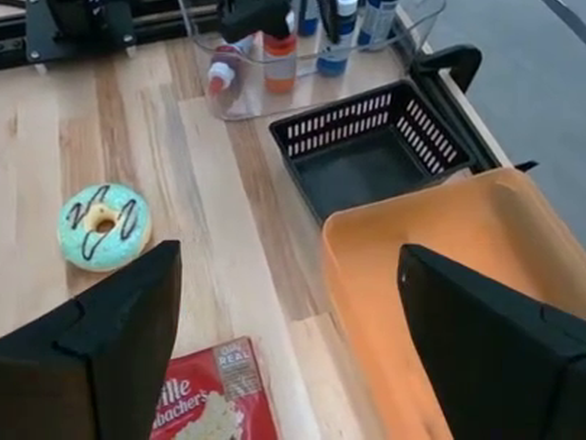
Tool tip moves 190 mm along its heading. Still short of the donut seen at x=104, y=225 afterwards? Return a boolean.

True

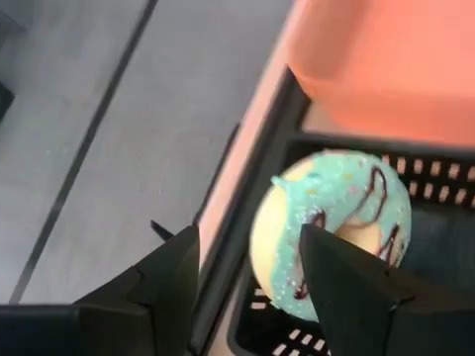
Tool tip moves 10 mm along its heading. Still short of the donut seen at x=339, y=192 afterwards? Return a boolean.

True

